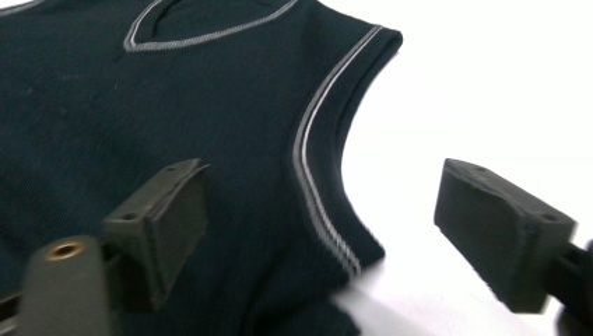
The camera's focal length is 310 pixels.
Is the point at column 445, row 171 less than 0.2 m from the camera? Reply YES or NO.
YES
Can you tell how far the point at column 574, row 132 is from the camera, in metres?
0.189
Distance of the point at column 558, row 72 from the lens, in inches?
9.1
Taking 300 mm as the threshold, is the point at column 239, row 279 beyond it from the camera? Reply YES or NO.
NO
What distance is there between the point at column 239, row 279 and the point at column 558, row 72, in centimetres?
27.5
